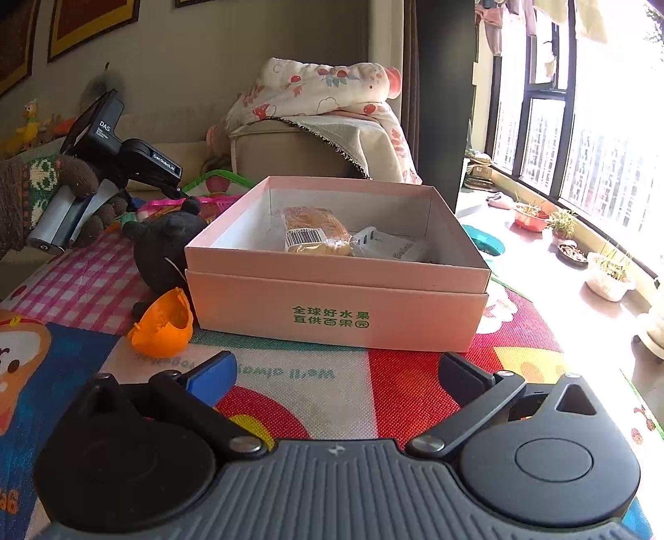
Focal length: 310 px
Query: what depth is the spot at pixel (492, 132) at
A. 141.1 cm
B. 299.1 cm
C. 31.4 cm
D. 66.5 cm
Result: B. 299.1 cm
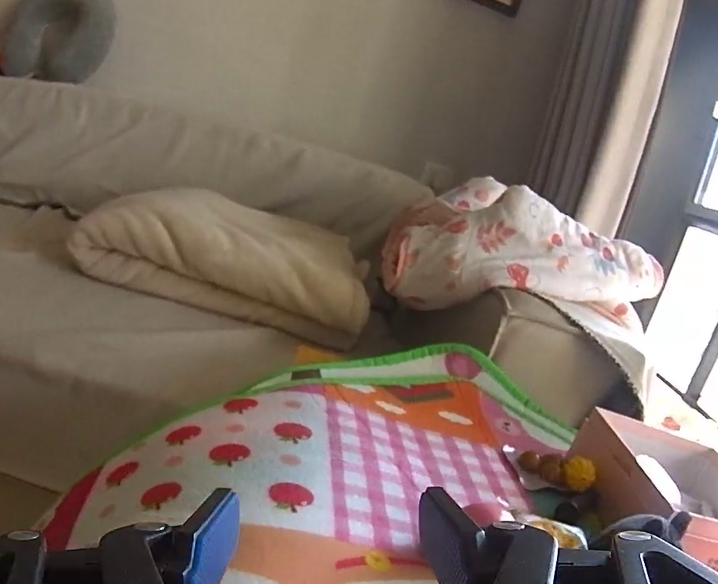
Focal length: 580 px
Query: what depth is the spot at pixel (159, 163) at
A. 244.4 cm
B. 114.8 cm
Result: B. 114.8 cm
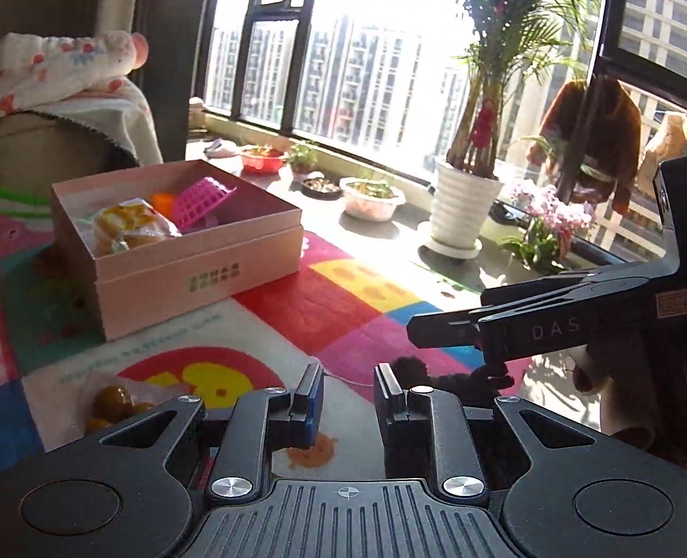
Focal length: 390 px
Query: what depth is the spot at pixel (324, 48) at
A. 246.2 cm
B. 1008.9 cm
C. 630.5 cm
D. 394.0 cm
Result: A. 246.2 cm
